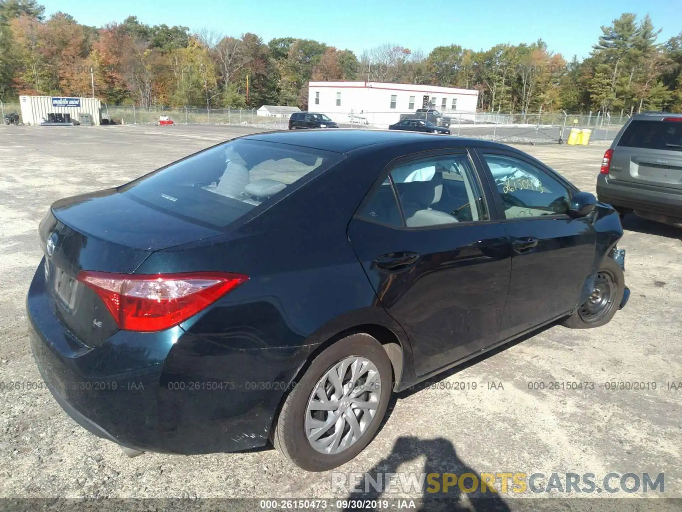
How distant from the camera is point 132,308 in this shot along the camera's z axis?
1995 mm

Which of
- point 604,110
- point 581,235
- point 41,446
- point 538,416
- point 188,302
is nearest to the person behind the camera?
point 188,302

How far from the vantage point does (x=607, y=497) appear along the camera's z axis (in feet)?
8.30

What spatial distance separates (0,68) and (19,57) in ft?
13.0

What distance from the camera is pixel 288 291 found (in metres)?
2.17

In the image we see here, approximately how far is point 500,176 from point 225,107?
68.4 m

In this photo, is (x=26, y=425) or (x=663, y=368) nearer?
(x=26, y=425)

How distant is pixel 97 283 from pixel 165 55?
84.5 meters

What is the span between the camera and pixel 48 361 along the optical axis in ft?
7.63

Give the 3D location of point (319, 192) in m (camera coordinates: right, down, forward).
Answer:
(-0.11, -0.32, 2.46)

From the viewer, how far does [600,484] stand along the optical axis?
2609 mm

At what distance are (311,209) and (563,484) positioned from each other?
1947mm

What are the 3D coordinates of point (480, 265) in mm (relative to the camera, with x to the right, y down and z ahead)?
(849, 55, 3020)

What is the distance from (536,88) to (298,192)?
8320 centimetres

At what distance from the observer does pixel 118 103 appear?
6844cm

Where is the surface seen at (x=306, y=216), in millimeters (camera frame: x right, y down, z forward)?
(-166, -190, 2355)

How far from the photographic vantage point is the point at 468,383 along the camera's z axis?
3.51 metres

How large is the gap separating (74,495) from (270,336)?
4.08ft

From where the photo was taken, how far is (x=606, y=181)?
7988 millimetres

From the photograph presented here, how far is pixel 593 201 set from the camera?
375 cm

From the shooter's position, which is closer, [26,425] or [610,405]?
[26,425]

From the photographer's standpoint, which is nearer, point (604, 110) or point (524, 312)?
point (524, 312)

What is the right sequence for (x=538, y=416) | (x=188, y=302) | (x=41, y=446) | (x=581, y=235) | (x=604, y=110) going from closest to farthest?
1. (x=188, y=302)
2. (x=41, y=446)
3. (x=538, y=416)
4. (x=581, y=235)
5. (x=604, y=110)
